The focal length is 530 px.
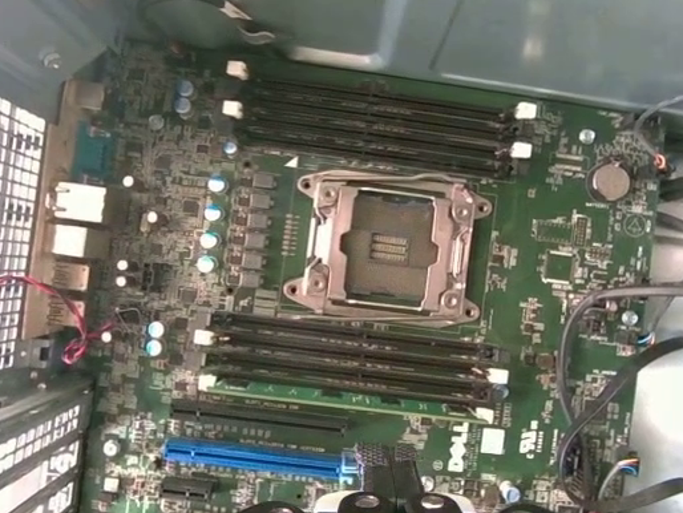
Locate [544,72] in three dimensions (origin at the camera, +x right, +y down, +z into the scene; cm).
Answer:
(10.0, -9.1, 25.4)

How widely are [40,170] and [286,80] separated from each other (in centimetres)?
12.6

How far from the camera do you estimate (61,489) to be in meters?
0.256

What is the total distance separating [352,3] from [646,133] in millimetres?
175

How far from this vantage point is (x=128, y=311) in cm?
27.4

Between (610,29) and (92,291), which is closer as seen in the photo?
(610,29)

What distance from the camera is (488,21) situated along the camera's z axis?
0.216m

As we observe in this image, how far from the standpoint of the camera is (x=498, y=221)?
278 mm

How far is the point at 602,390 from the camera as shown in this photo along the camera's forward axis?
0.274 meters

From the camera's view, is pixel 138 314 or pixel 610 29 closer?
pixel 610 29

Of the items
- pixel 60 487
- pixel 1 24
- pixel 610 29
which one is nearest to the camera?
pixel 1 24

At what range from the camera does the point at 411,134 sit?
0.909 ft

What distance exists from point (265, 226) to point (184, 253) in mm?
45

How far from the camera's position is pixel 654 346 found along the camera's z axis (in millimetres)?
259

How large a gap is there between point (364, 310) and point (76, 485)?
6.80 inches

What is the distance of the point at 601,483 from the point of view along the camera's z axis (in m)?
0.268

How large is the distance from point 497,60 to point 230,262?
16.7 cm

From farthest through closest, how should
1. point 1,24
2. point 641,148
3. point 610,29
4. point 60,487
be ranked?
point 641,148
point 60,487
point 610,29
point 1,24

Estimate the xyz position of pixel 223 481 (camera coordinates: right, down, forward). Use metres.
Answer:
(-0.062, 0.118, 0.274)

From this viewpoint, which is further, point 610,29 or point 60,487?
point 60,487

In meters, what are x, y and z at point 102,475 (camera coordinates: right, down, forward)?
(-0.124, 0.114, 0.274)

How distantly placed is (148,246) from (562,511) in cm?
26.1

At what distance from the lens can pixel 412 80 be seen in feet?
0.922
